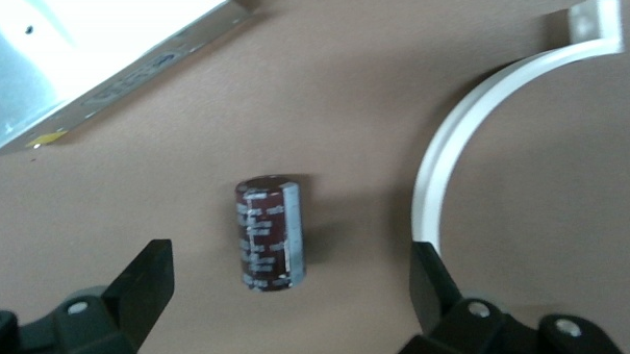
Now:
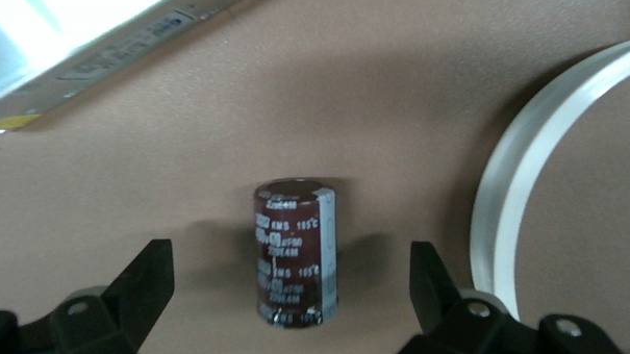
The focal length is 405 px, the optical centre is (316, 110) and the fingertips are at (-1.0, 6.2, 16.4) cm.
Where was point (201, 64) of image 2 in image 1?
[192, 86]
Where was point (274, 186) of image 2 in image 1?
[251, 182]
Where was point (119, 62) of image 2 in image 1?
[127, 89]
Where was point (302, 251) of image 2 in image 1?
[272, 231]
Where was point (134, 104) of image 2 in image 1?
[141, 121]
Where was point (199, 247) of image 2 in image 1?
[195, 231]
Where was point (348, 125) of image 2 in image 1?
[310, 131]
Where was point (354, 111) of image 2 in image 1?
[315, 120]
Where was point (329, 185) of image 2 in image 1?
[295, 180]
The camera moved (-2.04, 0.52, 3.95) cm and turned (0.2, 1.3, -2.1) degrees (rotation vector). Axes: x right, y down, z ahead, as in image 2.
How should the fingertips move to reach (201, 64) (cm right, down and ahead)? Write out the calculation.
Same point in image 1: (192, 86)
Lens distortion: small
With the camera's turn undone = (192, 86) rotated by (-0.2, -1.3, 2.1) degrees = (183, 83)
Shift in y = 83 − 64 = 19 px
Pixels from centre = 83 − 110 = -27 px
Depth = (focal length × move down − pixels from centre × move ahead) / shift = (405 × 0.52 − (-27) × 3.95) / 19 = (210.6 − (-106.65)) / 19 = 317.25 / 19 = 16.7 cm
Right of the camera = (x − centre x) × depth / focal length = (201 − 316) × 16.7 / 405 = -4.7 cm
Down from the camera = (y − centre y) × depth / focal length = (64 − 110) × 16.7 / 405 = -1.9 cm
From the fingertips = (right, down, depth) − fingertips = (-4.7, -1.9, 16.7) − (-1.0, 6.2, 16.4) = (-3.7, -8.1, 0.3) cm
Between the fingers? no
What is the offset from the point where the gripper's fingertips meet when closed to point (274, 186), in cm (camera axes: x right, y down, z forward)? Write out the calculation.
Same point in image 1: (251, 182)
Lens distortion: small
With the camera's turn undone = (251, 182) rotated by (-0.2, -1.3, 2.1) degrees = (239, 181)
Shift in x = 239 − 274 = -35 px
Pixels from centre = 239 − 316 = -77 px
Depth = (focal length × move right − pixels from centre × move ahead) / shift = (405 × (-2.04) − (-77) × 3.95) / (-35) = (-826.2 − (-304.15)) / (-35) = -522.05 / (-35) = 14.9 cm
Right of the camera = (x − centre x) × depth / focal length = (274 − 316) × 14.9 / 405 = -1.5 cm
Down from the camera = (y − centre y) × depth / focal length = (186 − 110) × 14.9 / 405 = 2.8 cm
From the fingertips = (right, down, depth) − fingertips = (-1.5, 2.8, 14.9) − (-1.0, 6.2, 16.4) = (-0.5, -3.4, -1.5) cm
Between the fingers? no
